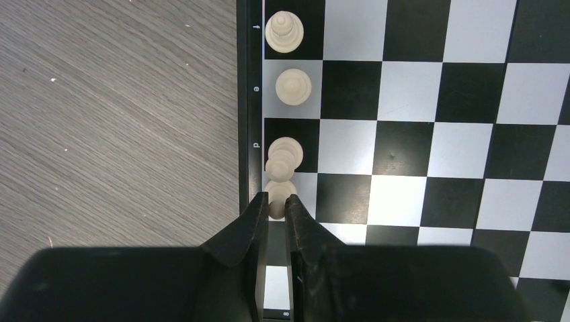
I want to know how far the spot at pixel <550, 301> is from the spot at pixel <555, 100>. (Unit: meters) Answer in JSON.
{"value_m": 0.126}
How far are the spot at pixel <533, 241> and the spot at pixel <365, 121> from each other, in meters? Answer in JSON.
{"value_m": 0.126}
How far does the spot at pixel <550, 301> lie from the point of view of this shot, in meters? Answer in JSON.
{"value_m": 0.181}
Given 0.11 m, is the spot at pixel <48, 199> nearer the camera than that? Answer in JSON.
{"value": false}
